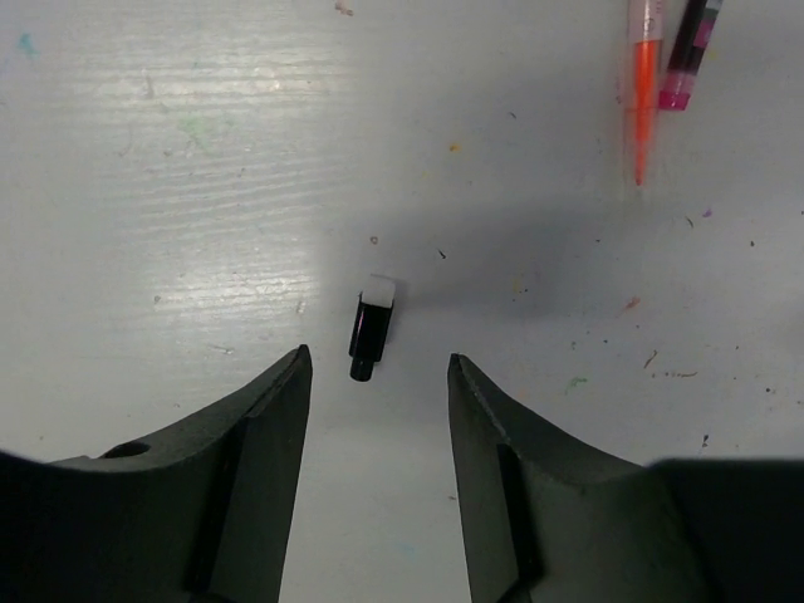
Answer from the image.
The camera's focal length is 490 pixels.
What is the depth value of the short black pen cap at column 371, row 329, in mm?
185 mm
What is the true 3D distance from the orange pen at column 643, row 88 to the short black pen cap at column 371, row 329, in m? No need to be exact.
0.12 m
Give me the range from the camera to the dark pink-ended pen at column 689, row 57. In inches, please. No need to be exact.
6 in
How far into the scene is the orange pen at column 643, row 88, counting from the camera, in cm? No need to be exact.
16 cm
